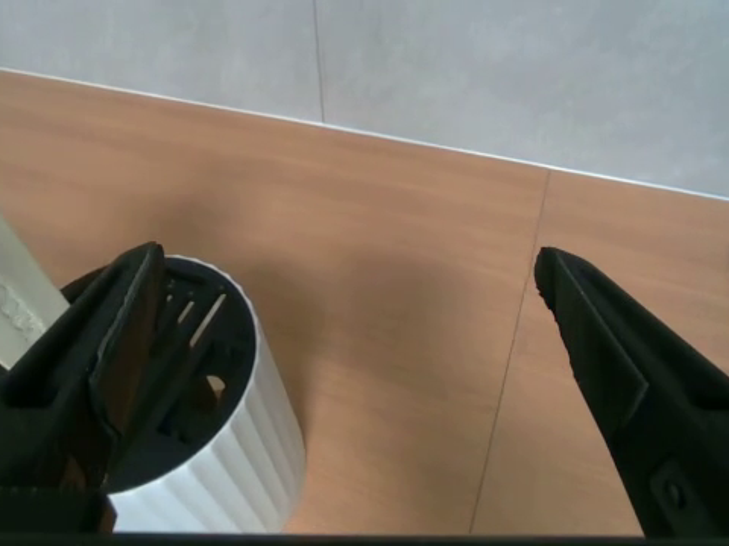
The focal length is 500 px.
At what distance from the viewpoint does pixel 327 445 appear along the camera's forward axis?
17.45 inches

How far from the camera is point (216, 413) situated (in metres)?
0.253

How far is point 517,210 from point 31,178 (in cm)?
70.2

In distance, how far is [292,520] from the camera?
411 millimetres

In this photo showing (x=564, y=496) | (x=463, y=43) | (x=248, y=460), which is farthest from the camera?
(x=463, y=43)

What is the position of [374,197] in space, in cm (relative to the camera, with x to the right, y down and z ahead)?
(1.0, -9.7, 64.0)

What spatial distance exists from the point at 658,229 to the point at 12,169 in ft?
2.984

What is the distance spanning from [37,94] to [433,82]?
2.354 ft

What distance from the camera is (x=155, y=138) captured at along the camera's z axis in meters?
0.758

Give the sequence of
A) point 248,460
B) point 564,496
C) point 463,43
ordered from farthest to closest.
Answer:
point 463,43
point 564,496
point 248,460

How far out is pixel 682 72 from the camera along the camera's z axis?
518mm

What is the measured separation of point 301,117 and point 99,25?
33.8 cm

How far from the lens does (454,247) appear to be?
0.595 m

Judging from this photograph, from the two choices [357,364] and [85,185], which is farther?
[85,185]

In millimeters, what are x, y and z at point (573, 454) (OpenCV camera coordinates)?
(175, 154, 439)

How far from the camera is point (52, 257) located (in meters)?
0.598

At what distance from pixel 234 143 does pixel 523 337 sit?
1.615ft

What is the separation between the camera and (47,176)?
713mm

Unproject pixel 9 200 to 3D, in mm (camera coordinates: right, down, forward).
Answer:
(-519, -106, 676)

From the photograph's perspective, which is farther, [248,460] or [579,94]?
[579,94]

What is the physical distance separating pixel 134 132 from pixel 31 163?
168 mm

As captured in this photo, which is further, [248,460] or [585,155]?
[585,155]

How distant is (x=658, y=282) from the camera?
1.828 feet
